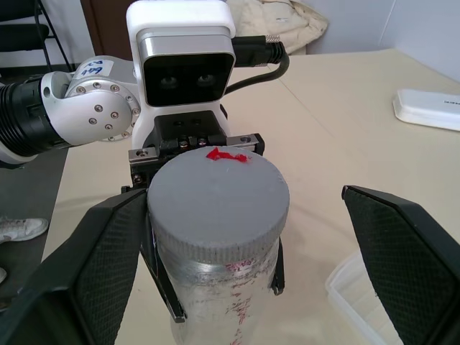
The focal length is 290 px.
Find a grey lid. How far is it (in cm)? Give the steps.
Position in the image: (219, 211)
Edges: (149, 205), (288, 205)
Size in the image = 288 - 149 = 139 px
Physical size ≈ 4.6 cm
Distance = focal length * physical size / size in the image = 290 * 4.6 / 139 = 9.6 cm
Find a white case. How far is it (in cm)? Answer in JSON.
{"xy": [433, 109], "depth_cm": 48.9}
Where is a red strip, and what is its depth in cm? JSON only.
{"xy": [216, 154], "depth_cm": 11.3}
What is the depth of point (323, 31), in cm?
100.4
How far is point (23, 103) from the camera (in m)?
0.194
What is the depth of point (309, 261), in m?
0.288
